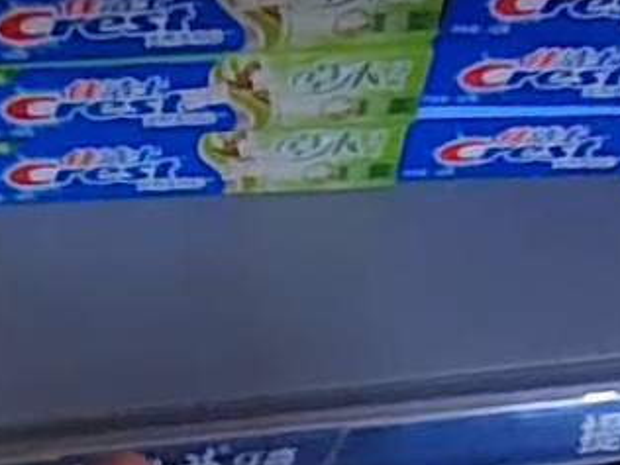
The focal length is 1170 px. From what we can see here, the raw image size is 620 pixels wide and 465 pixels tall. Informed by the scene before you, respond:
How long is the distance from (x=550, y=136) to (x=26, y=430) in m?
0.297

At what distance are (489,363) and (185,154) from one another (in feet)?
0.701

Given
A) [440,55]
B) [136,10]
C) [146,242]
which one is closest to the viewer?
[136,10]

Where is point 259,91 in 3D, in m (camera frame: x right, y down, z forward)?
(-0.023, -0.065, 0.538)

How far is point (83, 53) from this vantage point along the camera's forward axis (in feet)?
1.656

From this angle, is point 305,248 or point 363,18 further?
point 305,248

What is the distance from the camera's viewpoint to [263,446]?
1.762ft

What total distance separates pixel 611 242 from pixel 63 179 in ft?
1.030

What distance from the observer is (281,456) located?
1.775 feet

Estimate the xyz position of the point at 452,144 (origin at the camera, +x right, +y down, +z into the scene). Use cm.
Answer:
(7.1, -4.4, 59.6)

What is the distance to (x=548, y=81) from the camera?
1.893ft

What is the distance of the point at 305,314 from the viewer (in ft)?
2.042

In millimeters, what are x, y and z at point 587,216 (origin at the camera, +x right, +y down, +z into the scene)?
(157, -9, 680)

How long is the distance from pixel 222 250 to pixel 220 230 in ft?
0.036

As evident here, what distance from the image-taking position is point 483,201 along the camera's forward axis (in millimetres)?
666

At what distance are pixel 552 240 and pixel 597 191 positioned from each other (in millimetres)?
39

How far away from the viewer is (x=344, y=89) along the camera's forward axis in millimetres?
549

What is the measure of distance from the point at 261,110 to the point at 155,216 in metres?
0.103

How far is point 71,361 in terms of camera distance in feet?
1.877

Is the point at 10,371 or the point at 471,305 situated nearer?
the point at 10,371

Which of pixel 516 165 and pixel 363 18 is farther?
pixel 516 165

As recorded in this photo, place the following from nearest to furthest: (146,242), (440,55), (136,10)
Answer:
(136,10) < (440,55) < (146,242)

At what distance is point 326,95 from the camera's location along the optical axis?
21.65 inches
